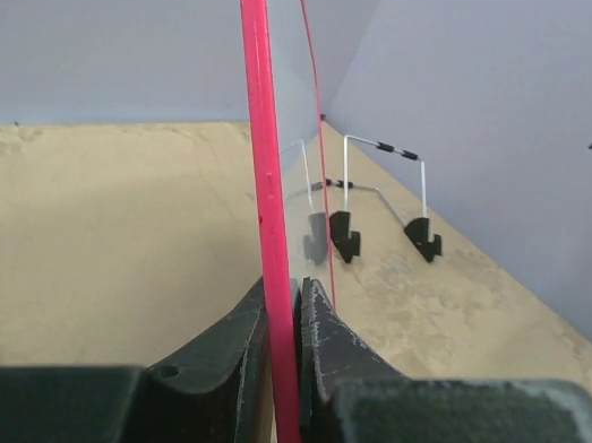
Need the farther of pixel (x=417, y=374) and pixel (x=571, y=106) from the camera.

pixel (x=571, y=106)

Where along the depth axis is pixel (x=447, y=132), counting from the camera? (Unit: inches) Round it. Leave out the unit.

30

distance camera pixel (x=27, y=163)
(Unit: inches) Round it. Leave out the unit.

18

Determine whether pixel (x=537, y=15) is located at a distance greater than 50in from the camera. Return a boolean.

False

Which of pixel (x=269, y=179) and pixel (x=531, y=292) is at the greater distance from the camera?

pixel (x=531, y=292)

